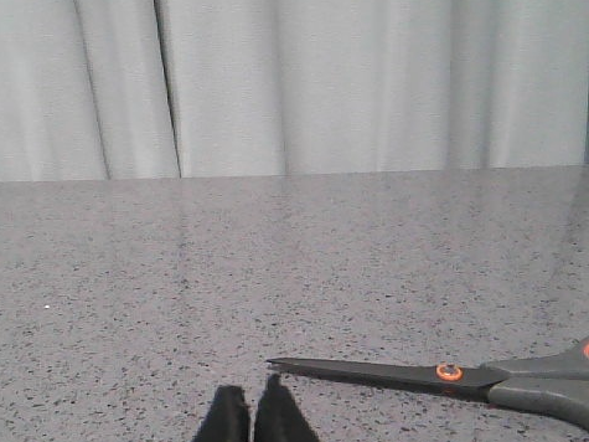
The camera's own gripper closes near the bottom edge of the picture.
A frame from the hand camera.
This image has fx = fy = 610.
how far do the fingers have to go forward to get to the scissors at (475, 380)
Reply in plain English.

Around 13.2cm forward.

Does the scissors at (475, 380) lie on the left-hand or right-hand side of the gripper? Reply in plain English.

That's right.

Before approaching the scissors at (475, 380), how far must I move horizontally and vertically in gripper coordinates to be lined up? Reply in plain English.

It's 9.9cm right and 7.2cm down.

